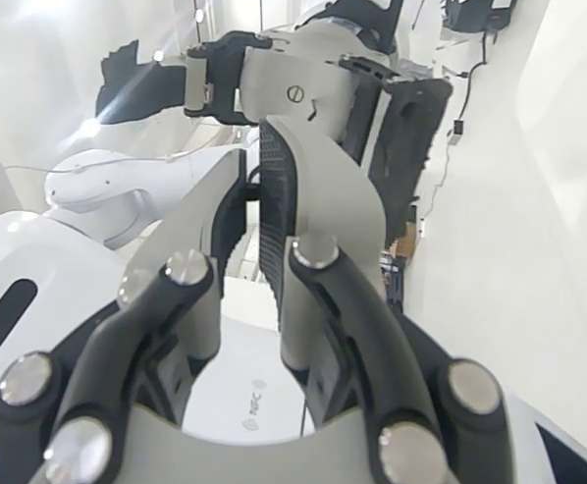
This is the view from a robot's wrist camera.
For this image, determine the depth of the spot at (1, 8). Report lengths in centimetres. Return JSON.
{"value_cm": 360.5}

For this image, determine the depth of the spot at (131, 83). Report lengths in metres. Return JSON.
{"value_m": 0.172}

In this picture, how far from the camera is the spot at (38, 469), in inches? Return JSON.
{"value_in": 2.6}

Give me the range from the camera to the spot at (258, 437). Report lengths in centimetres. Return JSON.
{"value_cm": 38.5}

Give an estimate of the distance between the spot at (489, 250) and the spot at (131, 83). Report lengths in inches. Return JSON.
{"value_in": 112.7}

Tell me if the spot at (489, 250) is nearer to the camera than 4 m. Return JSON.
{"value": true}

